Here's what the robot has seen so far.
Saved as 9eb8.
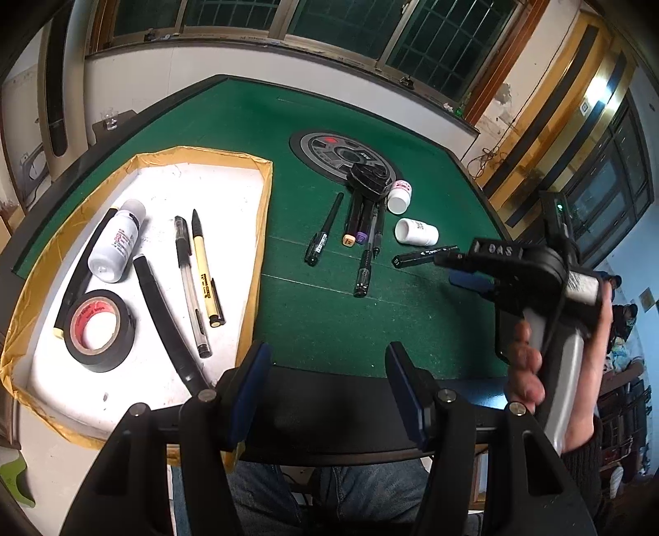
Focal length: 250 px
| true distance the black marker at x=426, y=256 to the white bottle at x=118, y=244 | 13 inches. |
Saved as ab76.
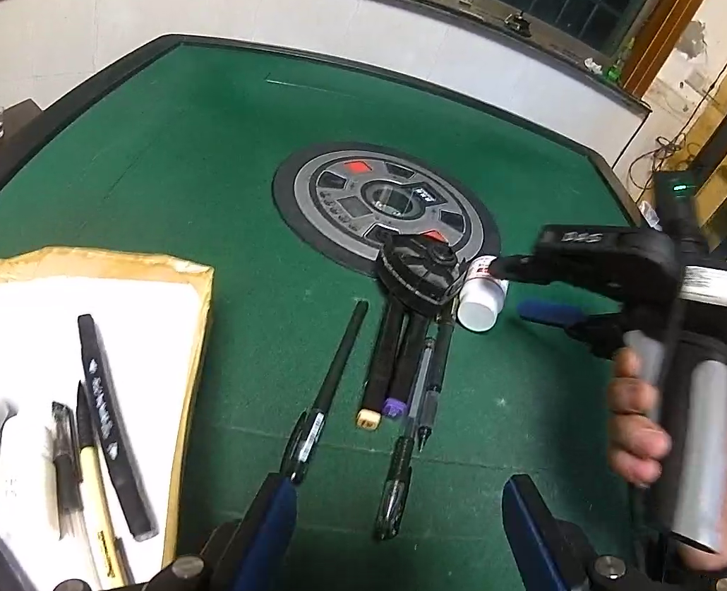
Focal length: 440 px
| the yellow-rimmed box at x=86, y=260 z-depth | 9 inches. |
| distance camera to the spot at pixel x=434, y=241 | 13 inches. |
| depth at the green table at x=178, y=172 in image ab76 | 14 inches. |
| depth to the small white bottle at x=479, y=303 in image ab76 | 12 inches. |
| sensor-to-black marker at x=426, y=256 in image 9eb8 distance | 12 inches. |
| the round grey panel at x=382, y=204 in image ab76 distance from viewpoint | 16 inches. |
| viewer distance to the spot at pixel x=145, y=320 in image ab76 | 10 inches. |
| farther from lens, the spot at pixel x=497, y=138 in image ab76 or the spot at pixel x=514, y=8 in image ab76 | The spot at pixel x=514, y=8 in image ab76. |
